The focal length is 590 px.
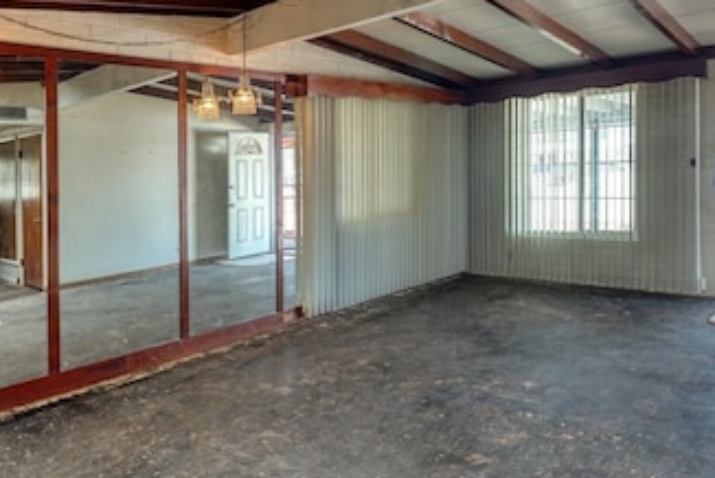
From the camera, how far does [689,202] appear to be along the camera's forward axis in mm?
5874

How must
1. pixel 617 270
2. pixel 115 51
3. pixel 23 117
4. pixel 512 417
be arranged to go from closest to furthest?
pixel 512 417
pixel 115 51
pixel 23 117
pixel 617 270

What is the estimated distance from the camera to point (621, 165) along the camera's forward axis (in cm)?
636

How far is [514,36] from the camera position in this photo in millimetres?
5434

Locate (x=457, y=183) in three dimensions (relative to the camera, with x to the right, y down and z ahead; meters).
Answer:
(1.34, -0.76, 7.59)

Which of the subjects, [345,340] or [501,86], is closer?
[345,340]

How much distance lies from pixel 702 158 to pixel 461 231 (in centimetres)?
307

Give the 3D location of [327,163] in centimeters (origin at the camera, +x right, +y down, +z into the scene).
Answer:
(-26, -78, 590)

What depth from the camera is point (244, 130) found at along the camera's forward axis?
354 inches

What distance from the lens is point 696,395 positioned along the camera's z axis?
3.66 metres

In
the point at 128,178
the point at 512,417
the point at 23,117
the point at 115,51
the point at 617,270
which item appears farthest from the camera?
the point at 128,178

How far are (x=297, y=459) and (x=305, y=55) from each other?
375 centimetres

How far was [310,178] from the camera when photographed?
18.9ft

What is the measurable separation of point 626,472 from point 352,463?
4.40 ft

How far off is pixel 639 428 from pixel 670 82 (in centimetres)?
414

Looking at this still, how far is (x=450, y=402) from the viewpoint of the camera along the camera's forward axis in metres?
3.84

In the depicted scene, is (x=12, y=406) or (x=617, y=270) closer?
(x=12, y=406)

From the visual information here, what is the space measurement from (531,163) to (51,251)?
514 cm

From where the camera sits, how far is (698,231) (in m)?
5.91

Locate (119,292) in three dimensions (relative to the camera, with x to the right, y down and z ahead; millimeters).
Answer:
(-2614, 543, 7131)

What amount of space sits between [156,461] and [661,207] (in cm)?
531

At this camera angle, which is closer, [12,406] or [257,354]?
[12,406]

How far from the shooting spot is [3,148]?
249 inches
